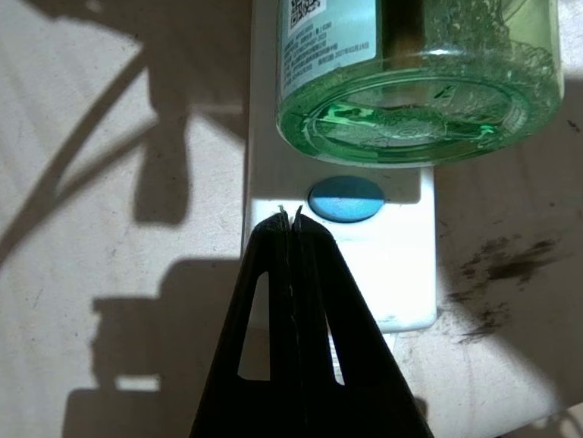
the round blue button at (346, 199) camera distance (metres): 0.144
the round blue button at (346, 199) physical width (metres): 0.014
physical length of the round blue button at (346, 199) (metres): 0.023
